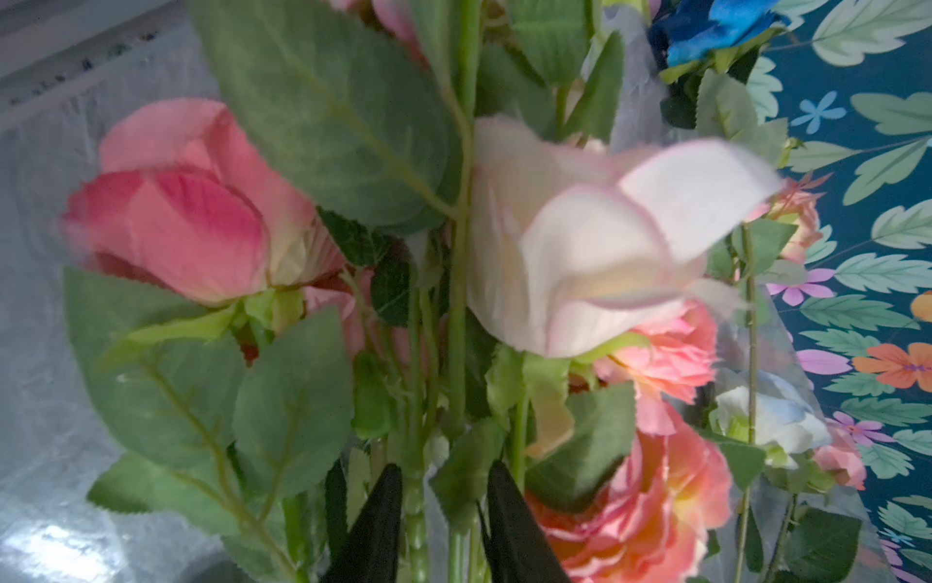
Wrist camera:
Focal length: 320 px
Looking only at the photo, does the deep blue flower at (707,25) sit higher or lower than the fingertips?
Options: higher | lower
higher
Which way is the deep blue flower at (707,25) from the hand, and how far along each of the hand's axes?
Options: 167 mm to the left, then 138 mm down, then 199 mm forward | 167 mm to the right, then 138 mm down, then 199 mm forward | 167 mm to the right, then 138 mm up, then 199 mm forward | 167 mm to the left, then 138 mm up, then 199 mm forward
167 mm to the right, then 138 mm up, then 199 mm forward
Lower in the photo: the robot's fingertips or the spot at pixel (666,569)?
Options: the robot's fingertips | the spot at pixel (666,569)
the spot at pixel (666,569)
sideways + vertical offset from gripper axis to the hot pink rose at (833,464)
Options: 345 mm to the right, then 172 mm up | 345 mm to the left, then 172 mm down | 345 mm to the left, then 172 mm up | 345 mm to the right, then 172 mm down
345 mm to the right, then 172 mm down
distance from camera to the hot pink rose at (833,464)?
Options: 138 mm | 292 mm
292 mm
